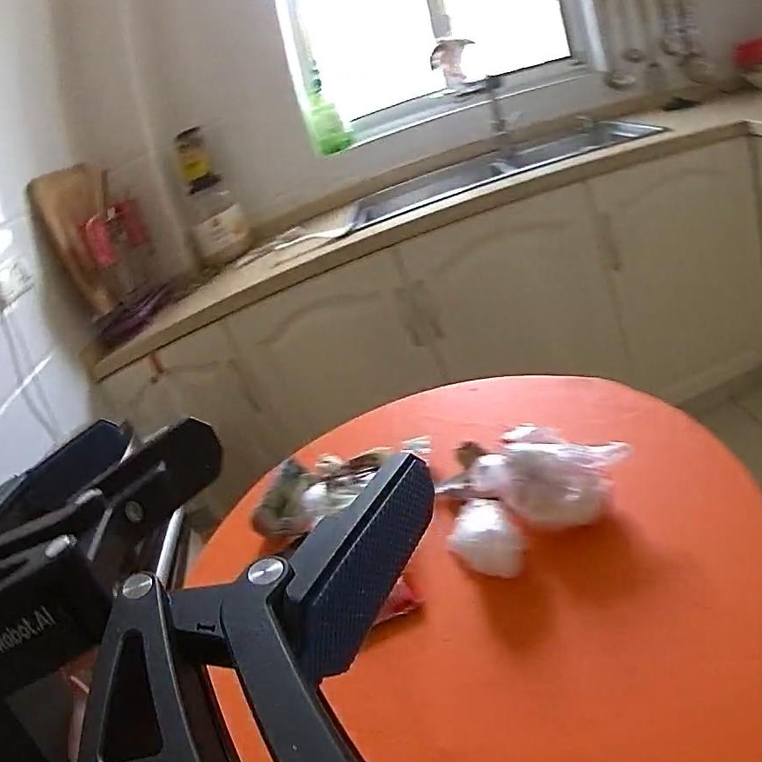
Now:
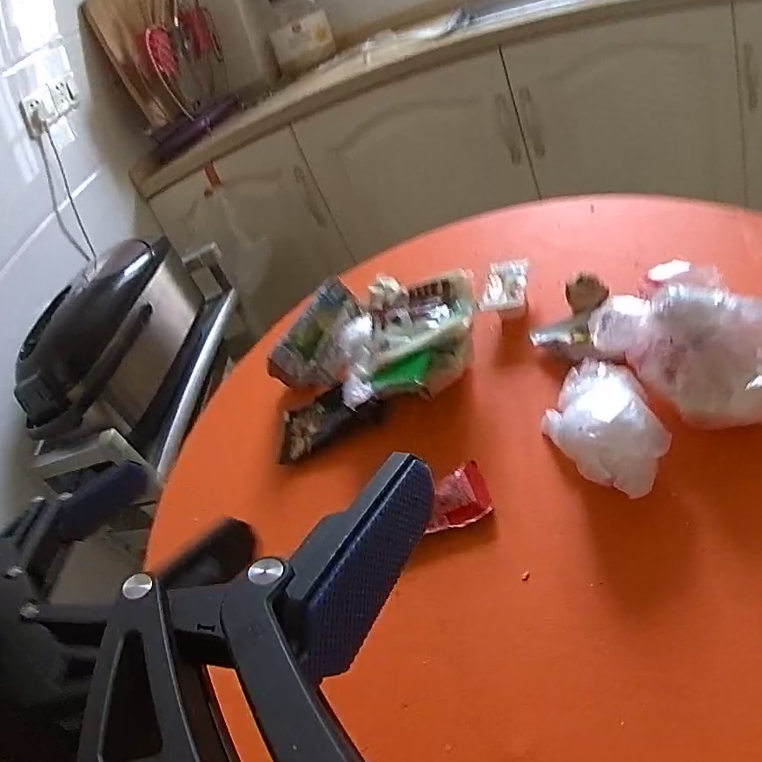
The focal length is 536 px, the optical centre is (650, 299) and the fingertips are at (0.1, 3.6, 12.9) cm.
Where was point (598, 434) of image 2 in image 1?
[476, 540]
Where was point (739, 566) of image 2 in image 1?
[581, 612]
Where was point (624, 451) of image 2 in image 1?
[497, 549]
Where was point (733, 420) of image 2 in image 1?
[567, 524]
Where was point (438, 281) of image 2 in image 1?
[367, 455]
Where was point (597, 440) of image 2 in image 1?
[479, 544]
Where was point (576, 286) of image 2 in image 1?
[463, 450]
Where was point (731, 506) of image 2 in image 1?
[573, 577]
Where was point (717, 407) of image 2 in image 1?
[554, 516]
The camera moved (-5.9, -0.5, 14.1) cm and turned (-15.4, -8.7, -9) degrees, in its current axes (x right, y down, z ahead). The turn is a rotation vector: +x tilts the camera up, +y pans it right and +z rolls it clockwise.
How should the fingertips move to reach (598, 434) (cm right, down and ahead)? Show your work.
Match in image 1: (476, 540)
Lens distortion: too large to triangulate
Estimated depth ~ 22.3 cm
Right of the camera = (x - centre x) * depth / focal length = (598 - 650) * 22.3 / 536 = -2.2 cm
Down from the camera = (y - centre y) * depth / focal length = (434 - 299) * 22.3 / 536 = 5.6 cm
From the fingertips = (right, down, depth) - fingertips = (-2.2, 5.6, 22.3) - (0.1, 3.6, 12.9) = (-2.3, 2.0, 9.4) cm
Between the fingers? no
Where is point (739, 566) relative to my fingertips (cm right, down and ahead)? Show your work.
Match in image 1: (581, 612)
Lens distortion: too large to triangulate
Estimated depth ~ 20.8 cm
Right of the camera ~ 3.8 cm
Down from the camera ~ 11.5 cm
From the fingertips = (right, down, depth) - fingertips = (3.8, 11.5, 20.8) - (0.1, 3.6, 12.9) = (3.7, 7.9, 7.9) cm
Between the fingers? no
